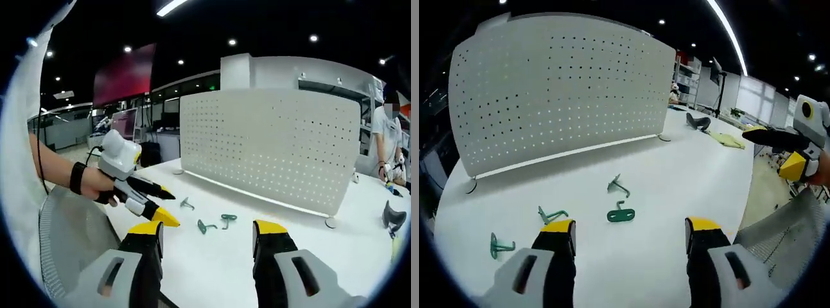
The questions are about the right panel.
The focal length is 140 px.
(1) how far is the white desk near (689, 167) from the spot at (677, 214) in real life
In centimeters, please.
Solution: About 18.4 centimeters.
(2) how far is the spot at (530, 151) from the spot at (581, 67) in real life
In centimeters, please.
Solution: About 24.1 centimeters.
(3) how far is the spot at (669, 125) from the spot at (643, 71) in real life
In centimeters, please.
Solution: About 42.0 centimeters.
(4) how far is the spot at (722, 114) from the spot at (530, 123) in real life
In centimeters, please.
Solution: About 340.1 centimeters.
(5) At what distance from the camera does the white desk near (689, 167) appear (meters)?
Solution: About 0.365 meters.
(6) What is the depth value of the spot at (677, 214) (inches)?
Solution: About 8.7 inches.
